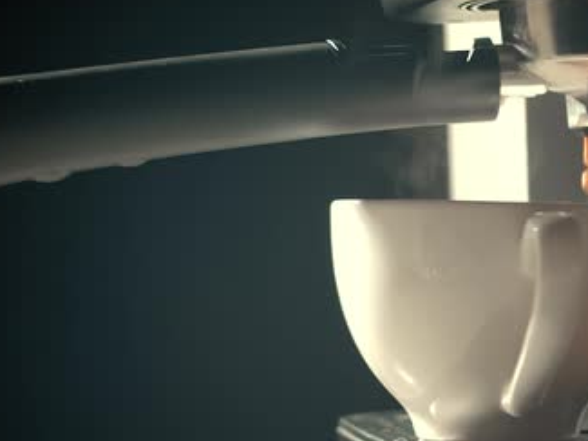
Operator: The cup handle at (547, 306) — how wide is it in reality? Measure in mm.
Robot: 10
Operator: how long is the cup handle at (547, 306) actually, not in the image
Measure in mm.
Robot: 48
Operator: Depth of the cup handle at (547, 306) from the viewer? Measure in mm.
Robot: 533
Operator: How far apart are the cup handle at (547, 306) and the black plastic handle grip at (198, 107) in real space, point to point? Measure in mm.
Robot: 98
